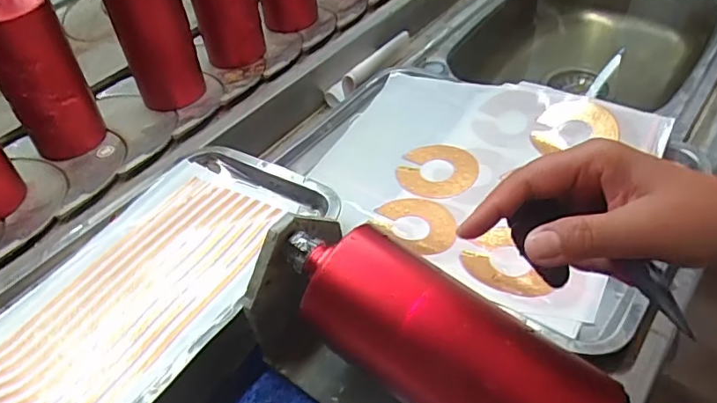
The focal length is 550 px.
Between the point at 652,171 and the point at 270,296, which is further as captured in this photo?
the point at 270,296

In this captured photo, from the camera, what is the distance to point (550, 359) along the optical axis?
310 mm

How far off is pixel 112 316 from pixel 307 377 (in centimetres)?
16.4

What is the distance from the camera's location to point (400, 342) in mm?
319

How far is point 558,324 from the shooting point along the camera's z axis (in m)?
0.44

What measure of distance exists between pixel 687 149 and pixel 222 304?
0.47m

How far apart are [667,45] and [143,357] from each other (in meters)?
0.83

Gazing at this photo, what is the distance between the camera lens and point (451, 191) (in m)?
0.56

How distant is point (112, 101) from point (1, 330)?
37.3 centimetres

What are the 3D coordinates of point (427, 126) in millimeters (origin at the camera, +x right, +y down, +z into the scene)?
(82, -91, 665)

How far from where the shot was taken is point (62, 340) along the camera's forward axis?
0.41 m

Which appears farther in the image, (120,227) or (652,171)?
(120,227)

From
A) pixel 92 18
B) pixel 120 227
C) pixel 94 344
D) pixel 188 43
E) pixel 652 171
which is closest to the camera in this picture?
pixel 652 171

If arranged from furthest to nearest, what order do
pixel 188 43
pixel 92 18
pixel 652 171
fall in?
pixel 92 18 > pixel 188 43 > pixel 652 171

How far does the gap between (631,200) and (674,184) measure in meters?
0.02

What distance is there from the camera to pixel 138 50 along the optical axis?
0.65 metres

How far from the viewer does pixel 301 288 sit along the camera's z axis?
1.256ft

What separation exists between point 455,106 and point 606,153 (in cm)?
39.1

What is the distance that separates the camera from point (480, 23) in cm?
83.7

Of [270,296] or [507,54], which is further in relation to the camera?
[507,54]

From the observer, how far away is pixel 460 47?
0.79 meters

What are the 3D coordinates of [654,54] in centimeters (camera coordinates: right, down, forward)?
(43.8, -22.0, 83.4)

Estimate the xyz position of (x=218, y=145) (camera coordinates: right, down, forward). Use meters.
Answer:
(-0.150, -0.060, 0.573)
